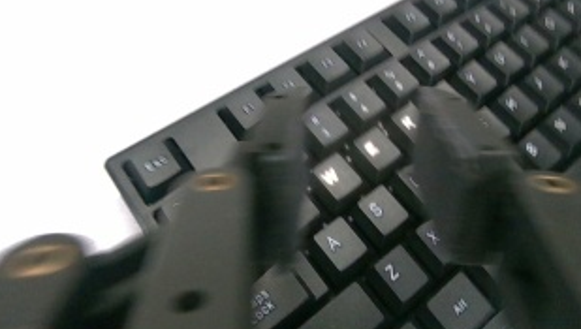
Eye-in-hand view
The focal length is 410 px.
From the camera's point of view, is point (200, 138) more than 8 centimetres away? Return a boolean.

True

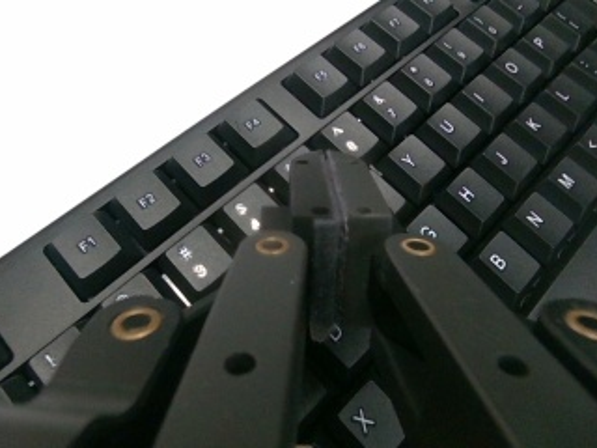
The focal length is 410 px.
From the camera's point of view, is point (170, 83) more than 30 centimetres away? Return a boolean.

False

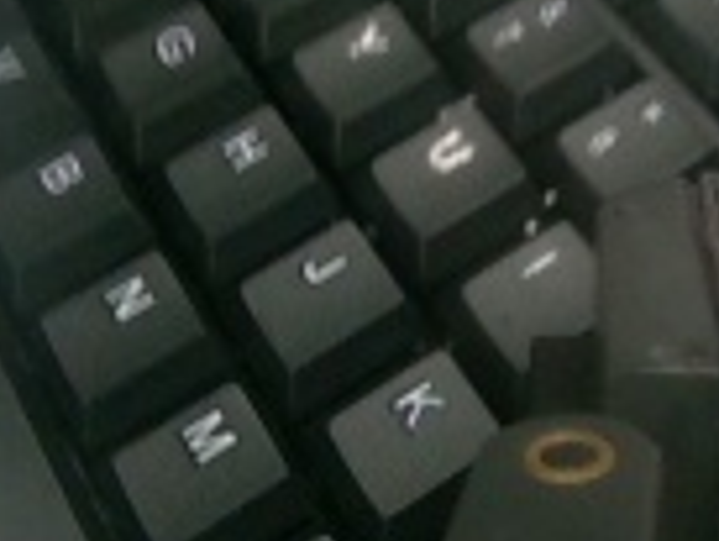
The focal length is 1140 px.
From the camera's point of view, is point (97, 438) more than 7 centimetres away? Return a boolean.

True

